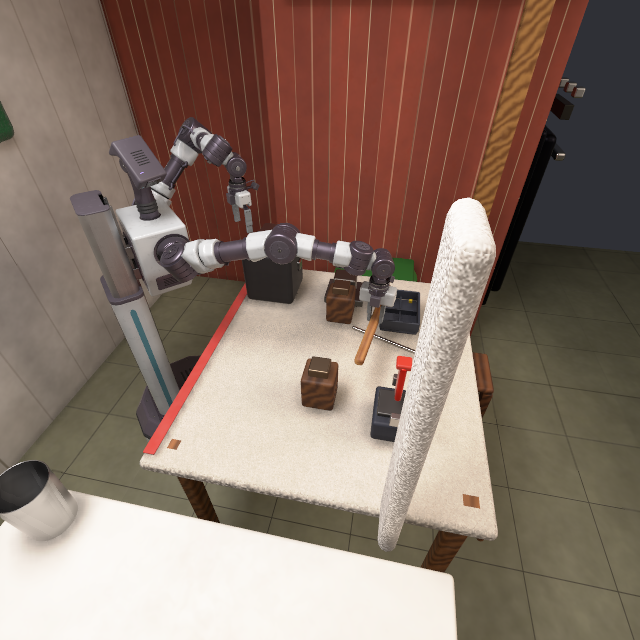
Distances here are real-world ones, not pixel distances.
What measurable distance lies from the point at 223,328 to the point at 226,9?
5.362 feet

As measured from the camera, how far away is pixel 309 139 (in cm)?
186.5

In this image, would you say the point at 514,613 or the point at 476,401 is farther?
the point at 514,613

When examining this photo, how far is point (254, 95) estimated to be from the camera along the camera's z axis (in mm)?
2109

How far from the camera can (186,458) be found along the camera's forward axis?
1052mm

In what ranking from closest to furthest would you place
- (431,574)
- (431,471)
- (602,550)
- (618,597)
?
1. (431,574)
2. (431,471)
3. (618,597)
4. (602,550)

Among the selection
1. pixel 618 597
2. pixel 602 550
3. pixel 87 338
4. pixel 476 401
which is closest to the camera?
pixel 476 401

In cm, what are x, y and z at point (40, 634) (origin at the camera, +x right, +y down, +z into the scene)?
(-46.9, 52.8, 63.8)

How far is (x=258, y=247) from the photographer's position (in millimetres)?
1106

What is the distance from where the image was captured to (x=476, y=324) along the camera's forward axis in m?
2.594

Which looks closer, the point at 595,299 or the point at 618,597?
the point at 618,597

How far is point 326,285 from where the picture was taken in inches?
65.88

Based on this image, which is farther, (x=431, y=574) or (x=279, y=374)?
(x=279, y=374)

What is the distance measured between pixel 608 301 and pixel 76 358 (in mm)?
3552

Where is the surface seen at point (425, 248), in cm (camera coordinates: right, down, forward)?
(58.7, -39.8, 211.5)

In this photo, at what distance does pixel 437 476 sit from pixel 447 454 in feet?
0.251

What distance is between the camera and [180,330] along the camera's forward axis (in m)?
2.552

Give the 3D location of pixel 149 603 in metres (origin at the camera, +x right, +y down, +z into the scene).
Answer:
(-0.301, 0.500, 0.670)

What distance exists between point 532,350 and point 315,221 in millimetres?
1583

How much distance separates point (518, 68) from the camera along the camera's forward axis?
4.633 feet

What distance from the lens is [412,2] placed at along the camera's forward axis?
146.6 centimetres

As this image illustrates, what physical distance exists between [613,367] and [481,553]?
1.504 metres

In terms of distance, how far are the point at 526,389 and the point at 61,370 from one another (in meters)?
2.563
